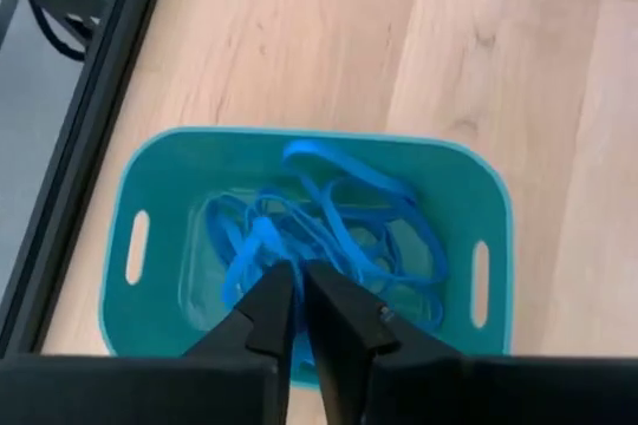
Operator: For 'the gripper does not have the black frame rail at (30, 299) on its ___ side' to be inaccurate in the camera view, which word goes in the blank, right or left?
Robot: left
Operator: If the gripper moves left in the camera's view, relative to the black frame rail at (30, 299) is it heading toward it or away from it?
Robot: toward it
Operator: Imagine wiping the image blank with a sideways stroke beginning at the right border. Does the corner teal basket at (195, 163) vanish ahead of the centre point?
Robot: no
